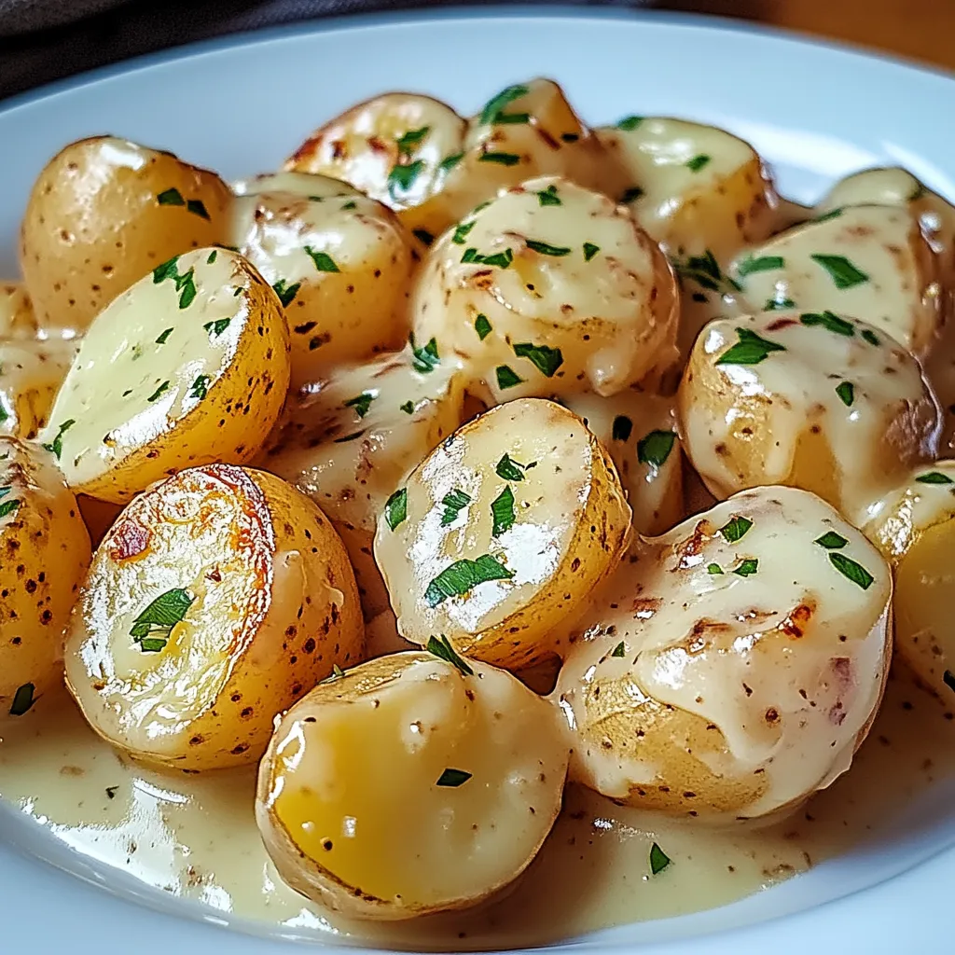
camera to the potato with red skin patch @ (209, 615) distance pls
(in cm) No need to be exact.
about 23 centimetres
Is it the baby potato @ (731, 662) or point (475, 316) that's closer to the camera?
the baby potato @ (731, 662)
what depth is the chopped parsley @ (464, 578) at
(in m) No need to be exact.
about 0.23 metres
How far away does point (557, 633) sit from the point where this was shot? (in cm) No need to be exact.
about 23 centimetres
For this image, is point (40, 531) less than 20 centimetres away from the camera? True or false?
false
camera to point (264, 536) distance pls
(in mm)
about 228 millimetres
